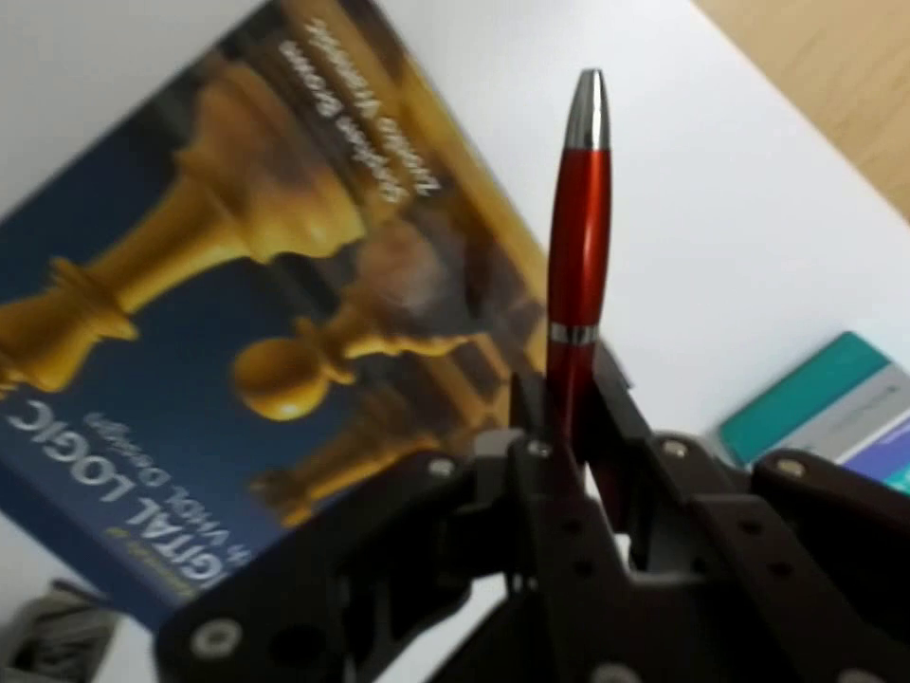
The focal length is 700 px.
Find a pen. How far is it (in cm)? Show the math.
Location: (582, 228)
Edges: (549, 255), (608, 260)
Span in pixels = sqrt((608 - 549)^2 + (260 - 255)^2) = 59 px
Real span ≈ 1.3 cm
Distance = focal length * real span / span in pixels = 700 * 1.3 / 59 = 15.4 cm
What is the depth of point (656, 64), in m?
0.261
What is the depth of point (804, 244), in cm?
29.5
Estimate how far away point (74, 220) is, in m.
0.228
